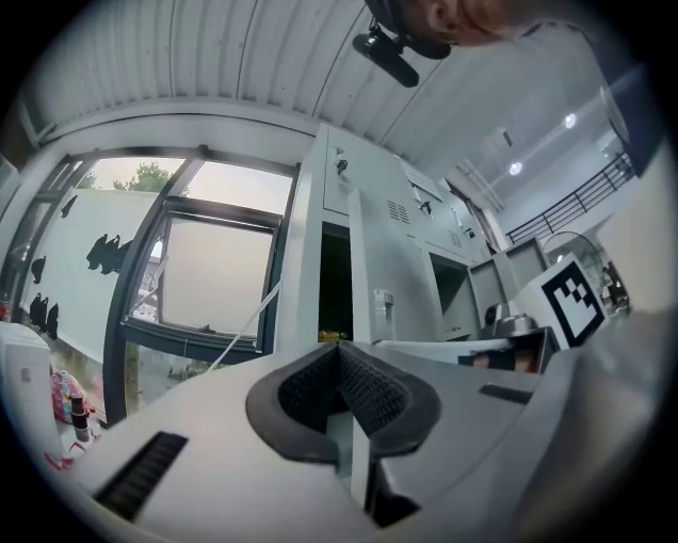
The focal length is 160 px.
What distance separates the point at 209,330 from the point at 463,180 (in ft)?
20.031

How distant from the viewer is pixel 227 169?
1.104 meters

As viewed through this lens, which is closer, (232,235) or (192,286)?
(192,286)

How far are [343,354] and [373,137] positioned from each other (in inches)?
74.41

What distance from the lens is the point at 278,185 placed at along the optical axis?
125.2 centimetres

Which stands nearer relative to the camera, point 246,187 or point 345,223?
point 345,223

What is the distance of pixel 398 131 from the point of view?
1.230 metres

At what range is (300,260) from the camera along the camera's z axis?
0.244m

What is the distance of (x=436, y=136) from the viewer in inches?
47.35

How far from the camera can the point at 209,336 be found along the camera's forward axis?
680 millimetres

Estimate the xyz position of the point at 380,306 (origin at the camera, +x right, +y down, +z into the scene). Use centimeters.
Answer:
(4.1, 3.6, 15.7)

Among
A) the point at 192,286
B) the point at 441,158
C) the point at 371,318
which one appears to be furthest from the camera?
the point at 441,158

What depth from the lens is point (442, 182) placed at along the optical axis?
224.3 centimetres

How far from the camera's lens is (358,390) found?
3.25 inches

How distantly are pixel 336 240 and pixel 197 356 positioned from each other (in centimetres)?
89.8

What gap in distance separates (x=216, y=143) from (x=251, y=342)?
1668mm

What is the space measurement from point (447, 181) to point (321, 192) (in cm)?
521.6

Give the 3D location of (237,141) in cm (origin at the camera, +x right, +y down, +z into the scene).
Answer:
(-89.2, -113.5, 101.3)

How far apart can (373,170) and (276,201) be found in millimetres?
1006

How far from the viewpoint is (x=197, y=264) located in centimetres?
83.9

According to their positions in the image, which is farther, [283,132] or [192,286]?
[283,132]

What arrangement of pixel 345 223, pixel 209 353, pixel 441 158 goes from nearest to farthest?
pixel 345 223 → pixel 209 353 → pixel 441 158

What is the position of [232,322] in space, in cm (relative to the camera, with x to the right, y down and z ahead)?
(-65.3, 32.1, 86.3)
